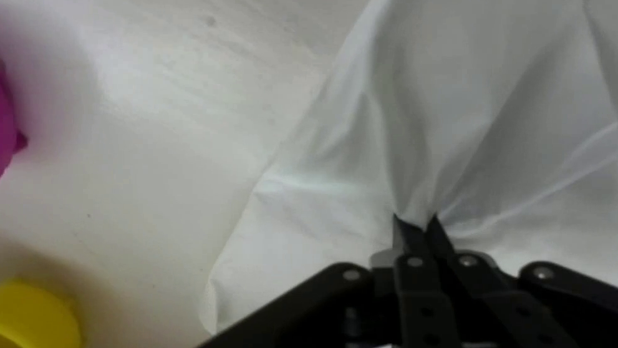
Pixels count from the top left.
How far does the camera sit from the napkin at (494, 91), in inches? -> 5.5 in
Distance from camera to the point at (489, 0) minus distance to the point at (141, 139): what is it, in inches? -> -1.7 in
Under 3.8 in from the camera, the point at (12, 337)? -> Nope
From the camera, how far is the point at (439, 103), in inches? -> 5.7 in
